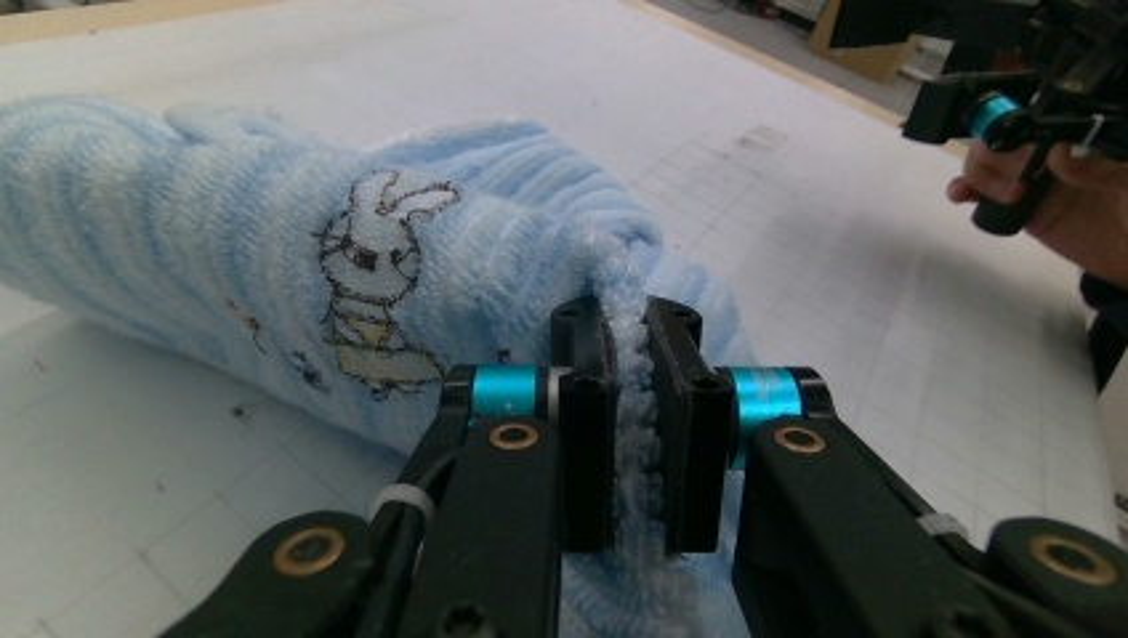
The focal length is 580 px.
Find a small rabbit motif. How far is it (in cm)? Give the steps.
Pixel: (371, 243)
Endpoints: (372, 391), (392, 171)
Apparent size = sqrt((392 - 372)^2 + (391 - 171)^2) = 221 px
Real size: about 5.1 cm
Distance from the camera = focal length * real size / apparent size = 580 * 5.1 / 221 = 13.4 cm
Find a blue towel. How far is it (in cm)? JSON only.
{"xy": [331, 269], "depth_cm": 13.2}
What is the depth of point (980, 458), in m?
0.226
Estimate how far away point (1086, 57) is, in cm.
22.7
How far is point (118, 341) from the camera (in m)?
0.177
